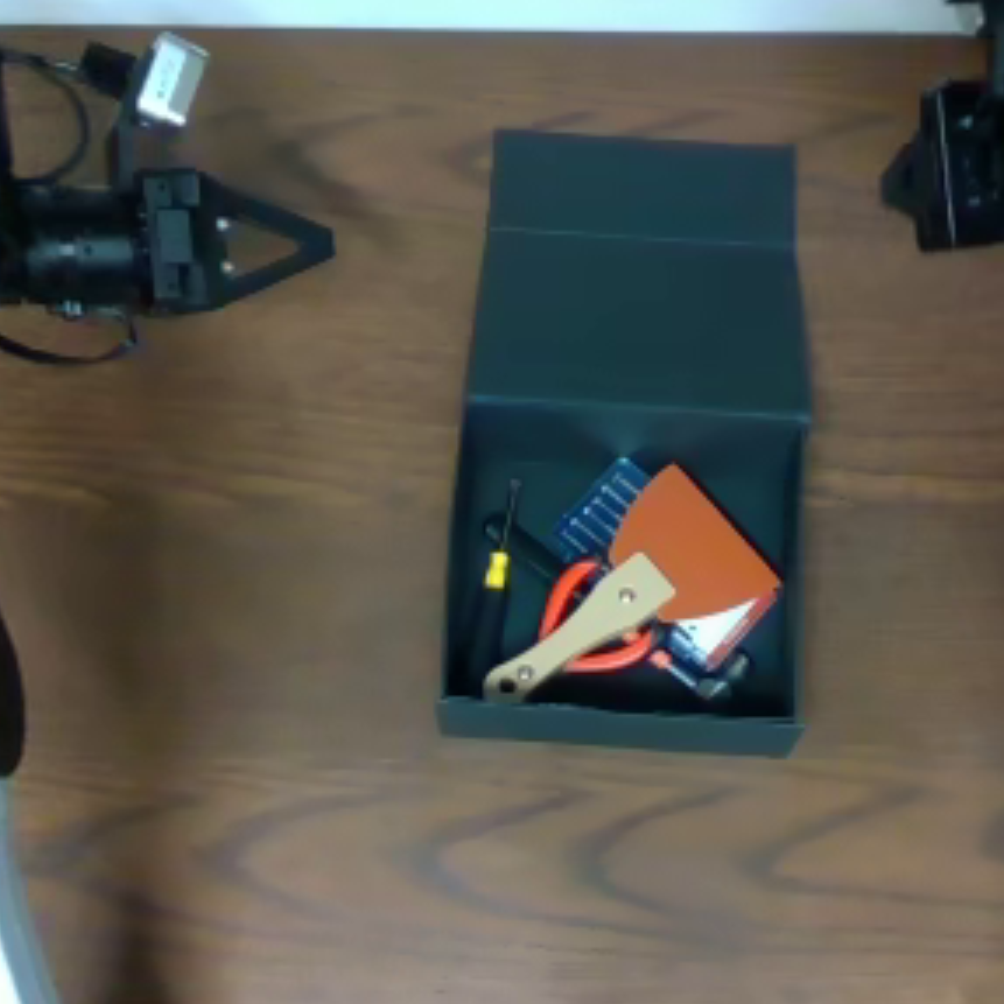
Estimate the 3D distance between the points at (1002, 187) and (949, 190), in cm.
2.4
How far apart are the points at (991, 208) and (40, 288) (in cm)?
44.6
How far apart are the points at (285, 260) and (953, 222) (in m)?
0.345
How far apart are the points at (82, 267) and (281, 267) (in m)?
0.102
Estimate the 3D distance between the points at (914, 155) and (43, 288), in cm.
42.0
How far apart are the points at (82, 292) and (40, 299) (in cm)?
2.0
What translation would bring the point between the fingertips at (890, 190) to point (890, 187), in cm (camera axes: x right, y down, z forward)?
-0.2, 0.0, -0.8
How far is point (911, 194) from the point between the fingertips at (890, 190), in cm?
1.8
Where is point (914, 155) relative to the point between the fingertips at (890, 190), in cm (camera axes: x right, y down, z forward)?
0.4, -0.7, -3.4
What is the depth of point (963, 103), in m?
0.668
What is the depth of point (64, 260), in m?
0.769
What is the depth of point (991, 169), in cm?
67.5
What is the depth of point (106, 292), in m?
0.788
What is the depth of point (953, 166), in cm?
66.8
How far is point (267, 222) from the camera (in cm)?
81.8
